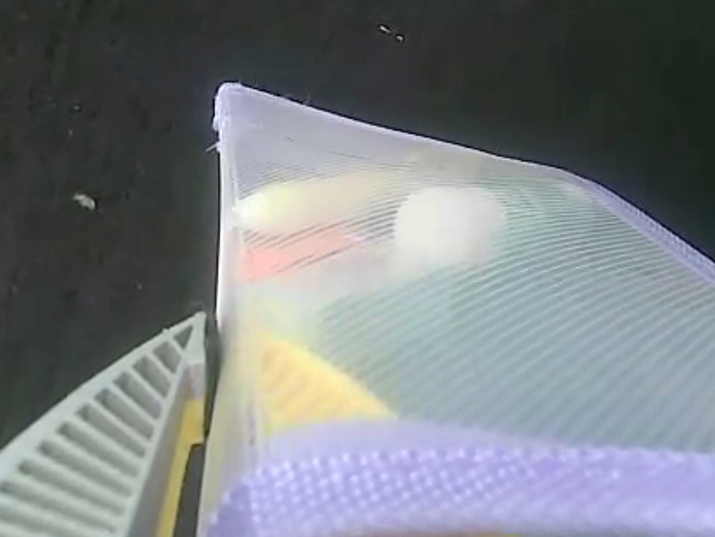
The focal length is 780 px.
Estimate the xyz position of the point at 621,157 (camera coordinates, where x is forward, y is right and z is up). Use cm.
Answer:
(28.6, 9.4, 4.0)

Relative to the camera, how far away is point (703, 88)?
28.5cm

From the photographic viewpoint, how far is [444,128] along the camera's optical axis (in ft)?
0.90

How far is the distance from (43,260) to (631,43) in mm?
217

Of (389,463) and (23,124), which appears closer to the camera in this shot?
(389,463)

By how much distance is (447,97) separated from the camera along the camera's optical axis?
272mm

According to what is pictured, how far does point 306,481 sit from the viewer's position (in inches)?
3.36

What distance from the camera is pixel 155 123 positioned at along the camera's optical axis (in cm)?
25.7

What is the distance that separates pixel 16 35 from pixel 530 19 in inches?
6.82

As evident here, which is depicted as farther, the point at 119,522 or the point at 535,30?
the point at 535,30

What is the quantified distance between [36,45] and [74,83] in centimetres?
1.7

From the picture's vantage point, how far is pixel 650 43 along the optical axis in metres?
0.28

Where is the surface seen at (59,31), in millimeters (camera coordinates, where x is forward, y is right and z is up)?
(247, -98, 78)

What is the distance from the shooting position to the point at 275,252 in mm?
204

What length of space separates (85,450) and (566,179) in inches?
8.70

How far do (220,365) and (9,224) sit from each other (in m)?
0.16

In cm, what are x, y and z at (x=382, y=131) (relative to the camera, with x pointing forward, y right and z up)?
(26.9, 0.9, 4.7)

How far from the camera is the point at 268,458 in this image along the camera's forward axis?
0.09m

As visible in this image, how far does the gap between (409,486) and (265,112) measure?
0.19 metres

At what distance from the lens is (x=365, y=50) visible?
26.4 cm

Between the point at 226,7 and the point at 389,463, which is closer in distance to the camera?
the point at 389,463
